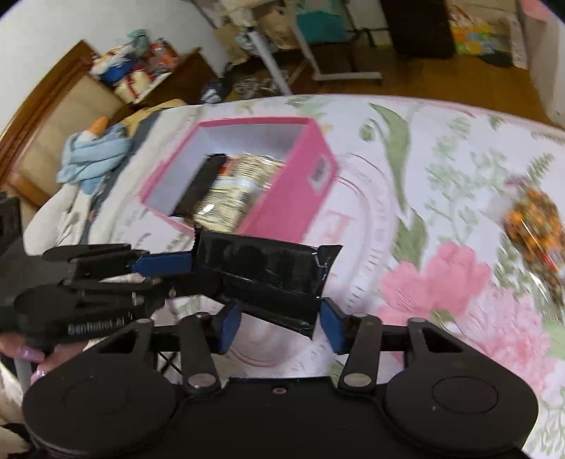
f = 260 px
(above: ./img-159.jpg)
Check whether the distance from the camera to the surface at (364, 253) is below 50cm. yes
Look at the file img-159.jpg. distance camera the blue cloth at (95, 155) 83.5cm
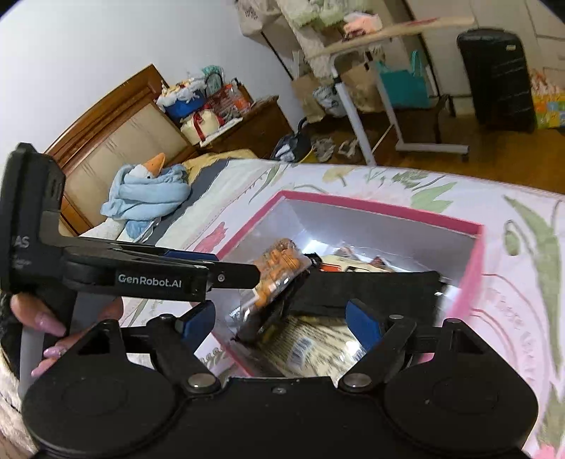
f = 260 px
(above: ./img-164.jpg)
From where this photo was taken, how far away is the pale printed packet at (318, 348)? 19.9cm
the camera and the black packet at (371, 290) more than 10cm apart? yes
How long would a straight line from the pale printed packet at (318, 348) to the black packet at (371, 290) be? 6.3cm
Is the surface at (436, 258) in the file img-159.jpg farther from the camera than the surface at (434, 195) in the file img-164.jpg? no
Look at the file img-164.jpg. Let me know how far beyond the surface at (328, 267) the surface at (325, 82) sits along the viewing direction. 89.5cm
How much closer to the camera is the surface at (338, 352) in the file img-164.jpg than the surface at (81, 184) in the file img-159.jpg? 67.6cm
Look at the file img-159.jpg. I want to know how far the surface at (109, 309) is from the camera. 11.4cm
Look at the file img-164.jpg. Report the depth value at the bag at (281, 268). 27.0cm
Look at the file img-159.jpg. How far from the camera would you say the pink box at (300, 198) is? 34.3cm
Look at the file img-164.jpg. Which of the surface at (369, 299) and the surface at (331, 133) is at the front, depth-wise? the surface at (369, 299)
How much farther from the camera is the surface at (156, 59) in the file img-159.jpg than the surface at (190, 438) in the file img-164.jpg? 101.3cm
